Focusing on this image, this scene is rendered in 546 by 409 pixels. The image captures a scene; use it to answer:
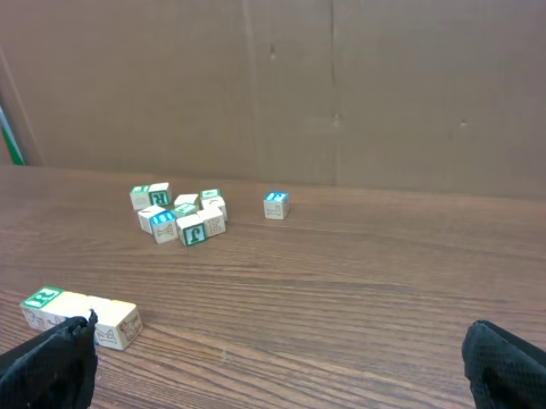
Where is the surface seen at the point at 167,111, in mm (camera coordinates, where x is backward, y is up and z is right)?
(-719, 179, -202)

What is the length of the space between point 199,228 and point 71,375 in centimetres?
42.6

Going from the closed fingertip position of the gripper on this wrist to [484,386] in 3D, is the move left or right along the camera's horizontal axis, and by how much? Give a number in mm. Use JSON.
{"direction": "right", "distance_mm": 46}

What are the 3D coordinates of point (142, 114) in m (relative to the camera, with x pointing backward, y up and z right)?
(-0.747, 0.181, -0.260)

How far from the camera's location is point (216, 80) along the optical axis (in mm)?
647

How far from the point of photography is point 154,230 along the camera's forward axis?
1.687ft

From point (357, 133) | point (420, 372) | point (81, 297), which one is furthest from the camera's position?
point (357, 133)

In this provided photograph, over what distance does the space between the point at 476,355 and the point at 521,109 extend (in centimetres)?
51.9

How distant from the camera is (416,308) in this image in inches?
14.02

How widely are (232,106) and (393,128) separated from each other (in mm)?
279

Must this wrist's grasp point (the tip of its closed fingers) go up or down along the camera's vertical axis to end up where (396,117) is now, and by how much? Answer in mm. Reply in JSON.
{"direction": "up", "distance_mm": 167}

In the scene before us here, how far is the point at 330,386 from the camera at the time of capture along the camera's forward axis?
0.952 feet

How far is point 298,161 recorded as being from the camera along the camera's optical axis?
0.65 m

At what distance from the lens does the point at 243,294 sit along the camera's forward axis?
40.5 cm

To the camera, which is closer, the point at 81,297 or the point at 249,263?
the point at 81,297

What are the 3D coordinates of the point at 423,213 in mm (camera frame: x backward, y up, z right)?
(-527, -12, 219)

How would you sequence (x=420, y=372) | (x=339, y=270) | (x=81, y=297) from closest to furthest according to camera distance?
(x=420, y=372) < (x=81, y=297) < (x=339, y=270)

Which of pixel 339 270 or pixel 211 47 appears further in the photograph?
pixel 211 47

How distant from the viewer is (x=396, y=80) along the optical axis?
531mm

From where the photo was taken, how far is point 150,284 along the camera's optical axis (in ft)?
1.44

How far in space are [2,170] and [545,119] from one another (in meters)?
1.13

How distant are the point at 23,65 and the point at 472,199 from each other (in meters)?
0.94

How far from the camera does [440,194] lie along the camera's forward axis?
0.57 metres

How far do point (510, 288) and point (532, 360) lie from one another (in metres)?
0.36

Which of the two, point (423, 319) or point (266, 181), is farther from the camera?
point (266, 181)

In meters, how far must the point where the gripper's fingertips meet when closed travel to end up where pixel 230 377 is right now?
0.24

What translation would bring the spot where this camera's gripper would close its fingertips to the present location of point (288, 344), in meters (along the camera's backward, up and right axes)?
(-0.240, -0.093, 0.011)
